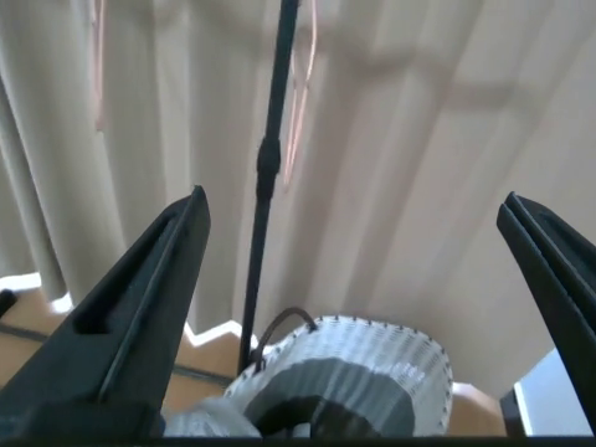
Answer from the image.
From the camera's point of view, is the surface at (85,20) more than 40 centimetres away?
Yep
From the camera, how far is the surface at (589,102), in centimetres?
~67.3 centimetres
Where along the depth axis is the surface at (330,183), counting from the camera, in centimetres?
~85.1 centimetres
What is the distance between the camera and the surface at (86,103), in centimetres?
~79.5 centimetres
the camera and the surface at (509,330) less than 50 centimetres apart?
Nope
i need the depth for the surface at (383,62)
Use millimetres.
~689 millimetres
